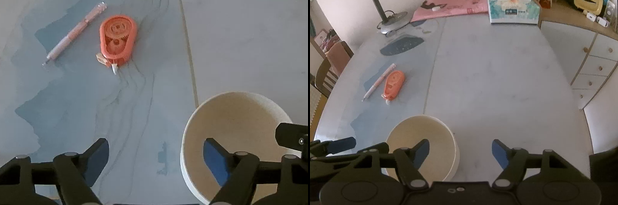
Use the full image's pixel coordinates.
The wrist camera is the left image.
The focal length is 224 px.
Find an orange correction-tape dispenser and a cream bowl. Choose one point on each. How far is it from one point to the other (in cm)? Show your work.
Orange correction-tape dispenser: at (117, 40), depth ≈ 28.5 cm
Cream bowl: at (236, 129), depth ≈ 19.6 cm
Difference in the image plane ≈ 16.2 cm
Depth difference = 28.5 − 19.6 = 8.9 cm
Straight-line distance = √(difference in the image plane² + depth difference²) = √(16.2² + 8.9²) = 18.5 cm
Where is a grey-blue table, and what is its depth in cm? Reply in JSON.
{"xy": [263, 34], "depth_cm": 31.7}
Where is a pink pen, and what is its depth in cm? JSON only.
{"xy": [75, 34], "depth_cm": 30.2}
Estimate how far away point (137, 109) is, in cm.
25.0
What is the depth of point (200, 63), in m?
0.284
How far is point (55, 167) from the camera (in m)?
0.085
